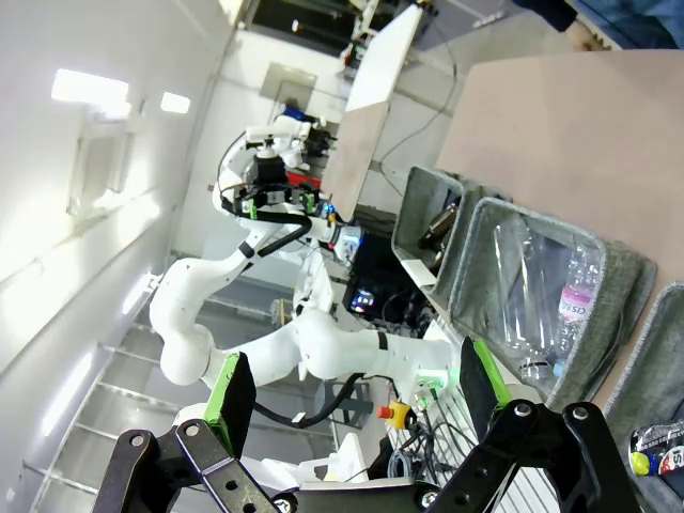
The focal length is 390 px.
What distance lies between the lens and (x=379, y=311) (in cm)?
251.9

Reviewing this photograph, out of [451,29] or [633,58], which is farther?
[451,29]

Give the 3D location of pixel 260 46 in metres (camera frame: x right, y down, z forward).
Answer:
(-1.234, -3.283, 5.152)

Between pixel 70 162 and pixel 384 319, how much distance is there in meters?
2.434

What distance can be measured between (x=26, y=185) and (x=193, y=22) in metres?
2.956

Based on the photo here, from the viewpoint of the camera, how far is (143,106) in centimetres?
315.6

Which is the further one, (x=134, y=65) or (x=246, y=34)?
(x=246, y=34)

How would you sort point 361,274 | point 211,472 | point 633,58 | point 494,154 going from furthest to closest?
point 361,274
point 494,154
point 633,58
point 211,472

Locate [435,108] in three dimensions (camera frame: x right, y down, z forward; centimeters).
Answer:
(66.2, -111.0, 256.9)

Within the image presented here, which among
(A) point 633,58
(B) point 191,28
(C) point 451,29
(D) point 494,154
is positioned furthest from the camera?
(B) point 191,28

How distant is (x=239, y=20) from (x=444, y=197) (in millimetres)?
5672

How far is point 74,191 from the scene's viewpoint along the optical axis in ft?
7.599

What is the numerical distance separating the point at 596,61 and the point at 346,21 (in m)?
5.650

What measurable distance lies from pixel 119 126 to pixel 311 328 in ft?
9.626

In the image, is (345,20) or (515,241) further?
(345,20)

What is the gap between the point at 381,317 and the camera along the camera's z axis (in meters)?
2.543

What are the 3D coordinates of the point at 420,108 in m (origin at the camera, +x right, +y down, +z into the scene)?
(0.554, -1.106, 2.576)

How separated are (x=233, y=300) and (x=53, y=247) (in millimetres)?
3700

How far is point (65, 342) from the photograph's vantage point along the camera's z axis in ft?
8.836

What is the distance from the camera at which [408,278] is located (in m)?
2.323

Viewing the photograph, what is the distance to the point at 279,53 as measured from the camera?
5.244 m

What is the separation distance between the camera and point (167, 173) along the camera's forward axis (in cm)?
448.3

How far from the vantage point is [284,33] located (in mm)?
5137
